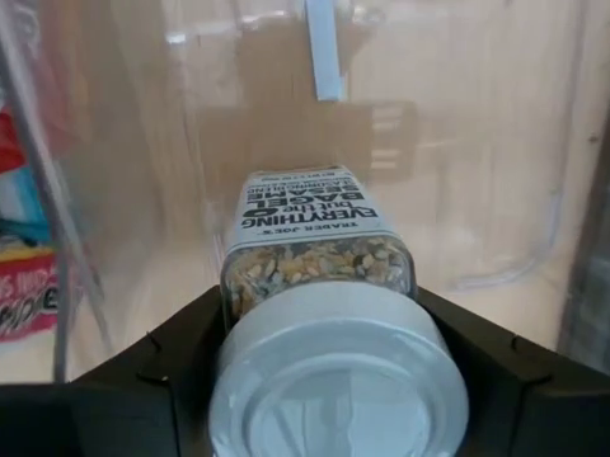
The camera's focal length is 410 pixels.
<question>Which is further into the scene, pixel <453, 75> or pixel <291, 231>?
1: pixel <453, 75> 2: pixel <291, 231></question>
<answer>1: pixel <453, 75></answer>
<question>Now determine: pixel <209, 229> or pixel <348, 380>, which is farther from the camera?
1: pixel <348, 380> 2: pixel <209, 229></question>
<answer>2: pixel <209, 229></answer>
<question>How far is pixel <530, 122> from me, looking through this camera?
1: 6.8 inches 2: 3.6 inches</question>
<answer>1: 6.8 inches</answer>
